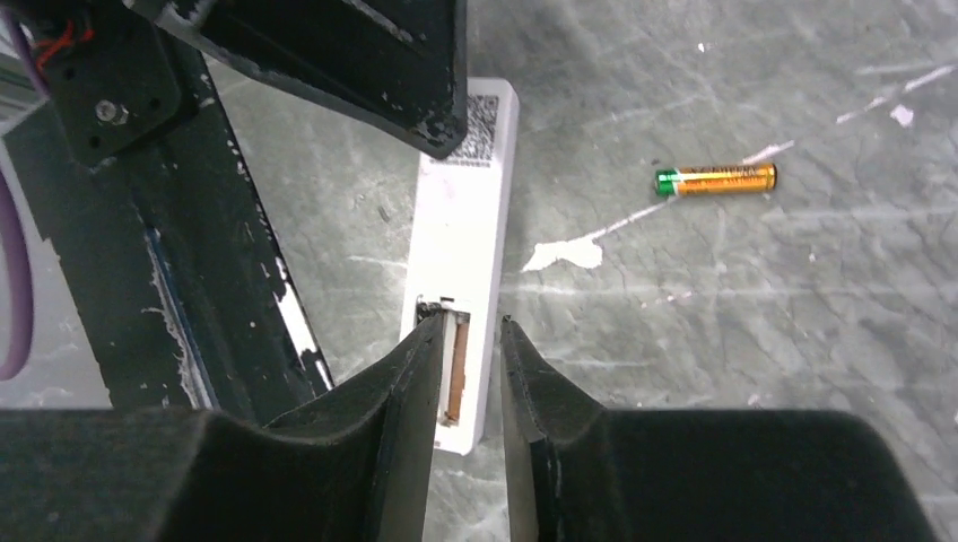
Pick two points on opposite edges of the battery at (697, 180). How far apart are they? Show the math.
Real size: about 4.3 cm
Endpoints: (654, 182), (776, 177)
Size in the image = sqrt((776 - 654)^2 + (182 - 177)^2) = 122 px
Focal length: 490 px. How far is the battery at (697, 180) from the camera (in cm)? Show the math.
Depth = focal length * real size / size in the image = 490 * 4.3 / 122 = 17.3 cm
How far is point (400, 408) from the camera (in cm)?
8.1
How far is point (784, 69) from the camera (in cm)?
18.8
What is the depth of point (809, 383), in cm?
18.4
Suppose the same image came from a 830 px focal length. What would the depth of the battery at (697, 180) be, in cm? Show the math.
Depth = focal length * real size / size in the image = 830 * 4.3 / 122 = 29.3 cm
